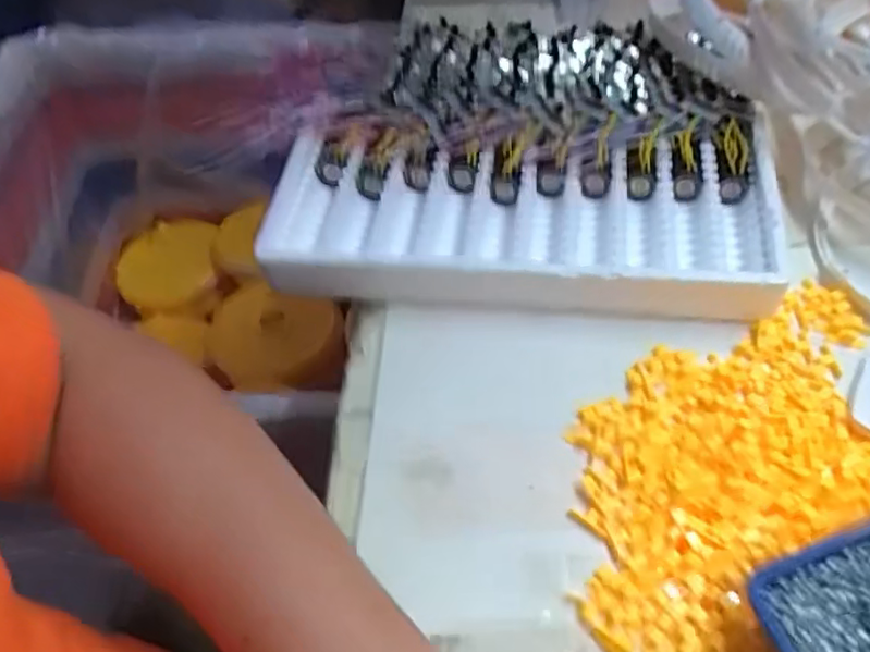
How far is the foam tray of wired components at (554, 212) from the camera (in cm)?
50.7
